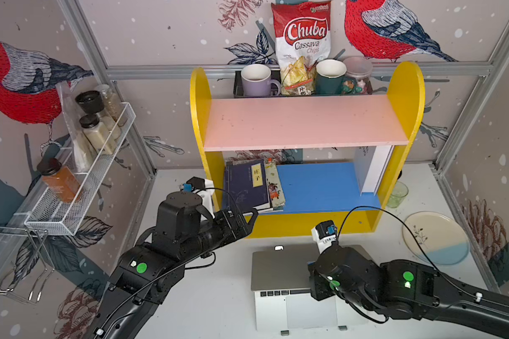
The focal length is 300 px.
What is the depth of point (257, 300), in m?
0.828
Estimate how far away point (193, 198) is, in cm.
50.1
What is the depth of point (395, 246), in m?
1.005
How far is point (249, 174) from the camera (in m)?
0.967
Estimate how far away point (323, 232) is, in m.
0.592
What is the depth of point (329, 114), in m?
0.800
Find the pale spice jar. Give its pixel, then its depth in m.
(95, 131), 0.769 m
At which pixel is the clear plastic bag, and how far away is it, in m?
(82, 157), 0.713 m
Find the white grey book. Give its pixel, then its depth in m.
(378, 165), 0.865 m
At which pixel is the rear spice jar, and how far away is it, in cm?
(113, 104), 86.1 cm
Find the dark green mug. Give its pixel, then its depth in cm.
(329, 75), 80.8 cm
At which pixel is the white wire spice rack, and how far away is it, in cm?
(16, 260), 66.2 cm
